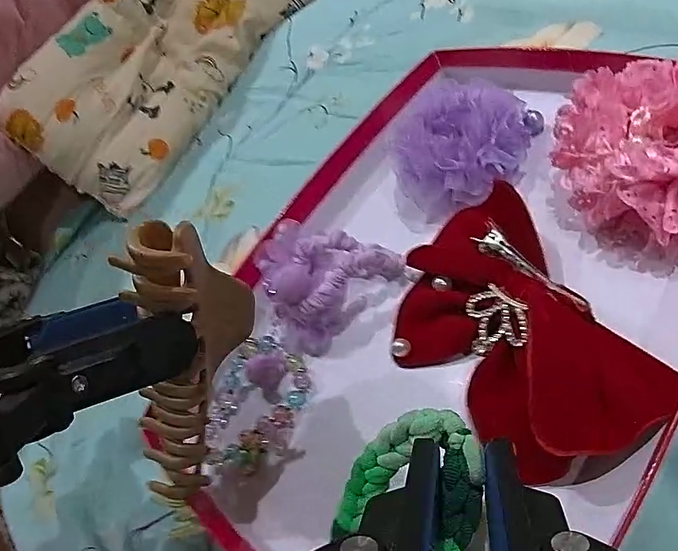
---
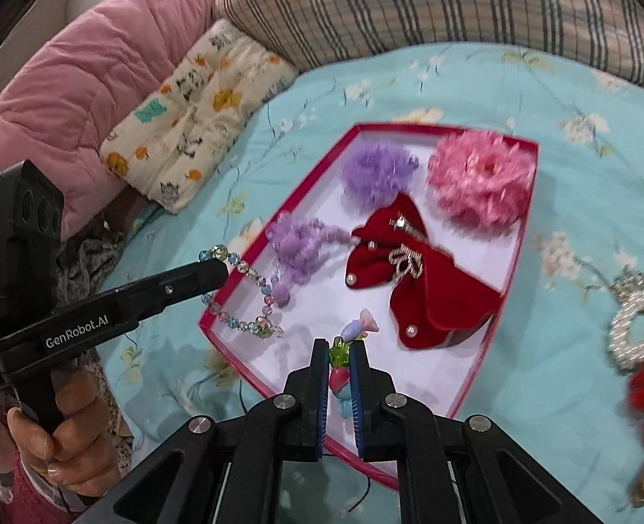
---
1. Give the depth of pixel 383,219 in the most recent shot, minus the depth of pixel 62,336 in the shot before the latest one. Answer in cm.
3.4cm
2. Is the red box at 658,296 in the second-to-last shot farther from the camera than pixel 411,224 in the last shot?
no
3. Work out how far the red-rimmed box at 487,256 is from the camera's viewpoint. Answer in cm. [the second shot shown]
17.5cm
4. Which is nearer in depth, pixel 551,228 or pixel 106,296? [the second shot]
pixel 106,296
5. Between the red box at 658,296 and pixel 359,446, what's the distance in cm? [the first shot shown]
13.0cm
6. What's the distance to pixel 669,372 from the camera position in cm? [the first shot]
12.5cm
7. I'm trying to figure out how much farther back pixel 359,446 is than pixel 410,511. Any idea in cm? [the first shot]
9.7cm
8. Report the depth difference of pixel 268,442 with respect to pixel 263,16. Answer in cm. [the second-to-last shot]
-32.0cm
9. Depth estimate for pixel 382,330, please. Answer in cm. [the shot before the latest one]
21.4cm
